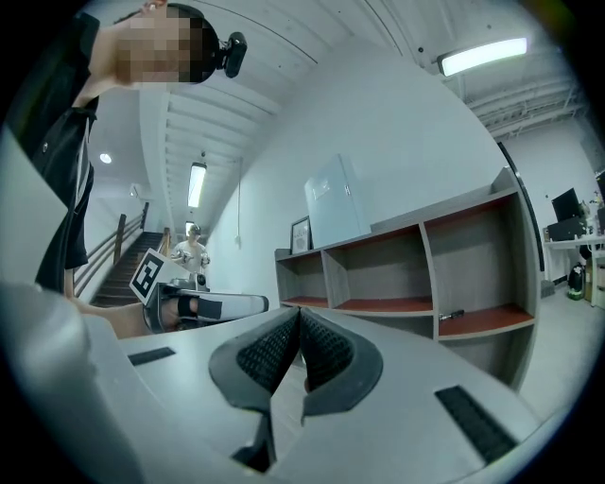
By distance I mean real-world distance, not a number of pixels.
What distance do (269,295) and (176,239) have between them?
4885mm

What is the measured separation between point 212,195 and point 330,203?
2.876 meters

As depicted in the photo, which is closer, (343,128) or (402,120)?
(402,120)

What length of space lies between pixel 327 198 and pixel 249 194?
1188 millimetres

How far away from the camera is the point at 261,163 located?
1.272 meters

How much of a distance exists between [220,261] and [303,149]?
2.271 metres

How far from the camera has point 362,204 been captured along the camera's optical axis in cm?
44.4

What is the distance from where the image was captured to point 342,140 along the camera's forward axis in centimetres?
60.2

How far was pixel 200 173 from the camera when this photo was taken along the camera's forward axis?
1.504 m

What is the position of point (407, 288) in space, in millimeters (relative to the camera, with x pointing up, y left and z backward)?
(-159, -335, -381)

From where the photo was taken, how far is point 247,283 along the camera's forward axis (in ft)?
4.404

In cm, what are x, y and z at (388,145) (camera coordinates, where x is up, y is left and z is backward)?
(35.9, -32.9, -43.8)

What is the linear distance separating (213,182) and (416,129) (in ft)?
9.170

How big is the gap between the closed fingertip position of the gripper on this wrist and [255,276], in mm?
1207

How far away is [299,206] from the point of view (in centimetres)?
82.4

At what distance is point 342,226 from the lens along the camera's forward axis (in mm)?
465

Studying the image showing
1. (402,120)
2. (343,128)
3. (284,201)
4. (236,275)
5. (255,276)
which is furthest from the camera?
(236,275)

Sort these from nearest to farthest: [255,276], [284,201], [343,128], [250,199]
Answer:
[343,128] < [284,201] < [255,276] < [250,199]

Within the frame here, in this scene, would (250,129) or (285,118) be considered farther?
(250,129)

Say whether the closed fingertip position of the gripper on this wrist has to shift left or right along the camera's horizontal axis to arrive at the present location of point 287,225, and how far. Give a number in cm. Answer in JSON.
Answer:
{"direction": "left", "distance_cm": 8.7}

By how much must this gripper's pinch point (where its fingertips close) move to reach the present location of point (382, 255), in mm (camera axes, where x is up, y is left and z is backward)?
(-6, -286, -353)

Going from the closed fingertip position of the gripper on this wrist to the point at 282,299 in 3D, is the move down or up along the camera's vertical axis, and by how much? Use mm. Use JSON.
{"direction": "down", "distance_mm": 246}

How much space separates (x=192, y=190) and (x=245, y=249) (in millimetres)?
1414

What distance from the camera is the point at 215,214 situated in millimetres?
2935

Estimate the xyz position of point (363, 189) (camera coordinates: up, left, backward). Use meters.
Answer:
(0.196, -0.240, -0.523)

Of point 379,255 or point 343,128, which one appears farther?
point 343,128

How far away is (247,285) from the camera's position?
1.340 metres
